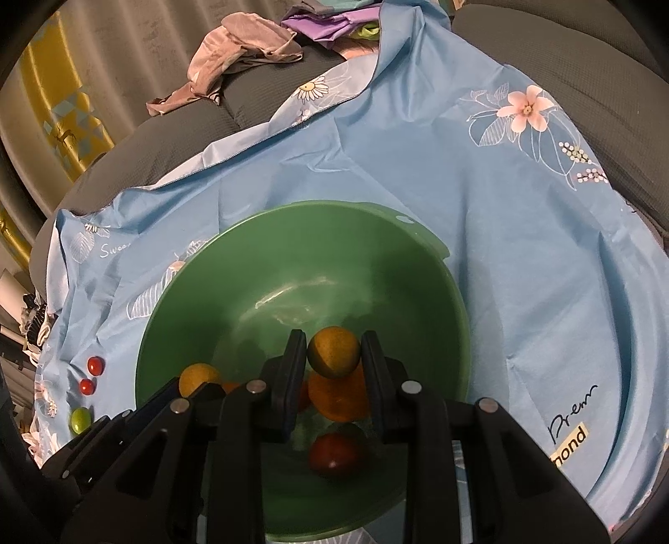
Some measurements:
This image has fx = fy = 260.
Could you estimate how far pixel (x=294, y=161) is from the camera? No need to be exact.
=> Maybe 34 centimeters.
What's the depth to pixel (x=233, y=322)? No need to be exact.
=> 21 centimeters or so.
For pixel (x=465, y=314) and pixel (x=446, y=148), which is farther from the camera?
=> The farther one is pixel (x=446, y=148).
